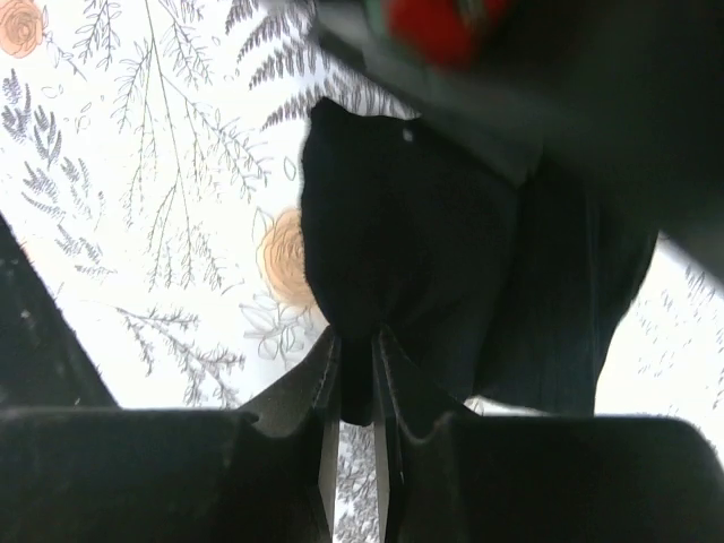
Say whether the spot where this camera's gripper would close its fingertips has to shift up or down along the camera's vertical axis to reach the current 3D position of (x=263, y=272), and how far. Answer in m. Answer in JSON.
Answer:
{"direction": "up", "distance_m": 0.021}

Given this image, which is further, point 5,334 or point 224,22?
point 5,334

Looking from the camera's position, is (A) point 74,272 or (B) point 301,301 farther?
(A) point 74,272

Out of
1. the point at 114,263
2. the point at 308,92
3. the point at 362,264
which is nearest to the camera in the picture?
the point at 362,264

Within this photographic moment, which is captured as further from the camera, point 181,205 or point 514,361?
point 181,205

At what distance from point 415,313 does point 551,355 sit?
4.7 cm

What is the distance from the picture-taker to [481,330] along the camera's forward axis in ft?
0.46

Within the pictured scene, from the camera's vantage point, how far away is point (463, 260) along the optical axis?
0.14 metres

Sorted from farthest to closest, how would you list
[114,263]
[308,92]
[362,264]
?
[114,263]
[308,92]
[362,264]

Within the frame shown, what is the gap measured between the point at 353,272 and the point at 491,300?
0.04 meters

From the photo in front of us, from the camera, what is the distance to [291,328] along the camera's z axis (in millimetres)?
182

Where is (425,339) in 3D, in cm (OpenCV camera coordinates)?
(1.9, 1.9, 13.5)

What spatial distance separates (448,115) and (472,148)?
1.3 cm

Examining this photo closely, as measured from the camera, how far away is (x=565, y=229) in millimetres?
138

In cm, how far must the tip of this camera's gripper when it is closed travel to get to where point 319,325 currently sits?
3.4

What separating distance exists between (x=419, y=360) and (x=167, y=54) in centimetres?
16.4

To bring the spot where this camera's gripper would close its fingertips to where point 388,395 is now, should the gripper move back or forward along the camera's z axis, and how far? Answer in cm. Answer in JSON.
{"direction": "back", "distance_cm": 6.1}

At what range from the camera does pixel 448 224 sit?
13.8cm

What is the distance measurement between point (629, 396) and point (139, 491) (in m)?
0.17

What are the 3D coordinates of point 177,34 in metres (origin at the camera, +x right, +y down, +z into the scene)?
(-0.078, -0.102, 0.186)

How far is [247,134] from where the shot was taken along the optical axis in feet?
0.59

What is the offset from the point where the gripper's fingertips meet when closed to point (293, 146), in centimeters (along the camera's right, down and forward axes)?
(-2.6, -7.1, 2.8)

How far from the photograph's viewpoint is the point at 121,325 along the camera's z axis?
0.655 ft

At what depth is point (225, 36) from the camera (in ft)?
0.59

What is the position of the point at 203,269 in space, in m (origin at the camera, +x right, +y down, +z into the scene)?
(-0.068, -0.003, 0.189)

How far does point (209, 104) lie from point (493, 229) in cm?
12.8

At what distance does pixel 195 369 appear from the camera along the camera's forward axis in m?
0.19
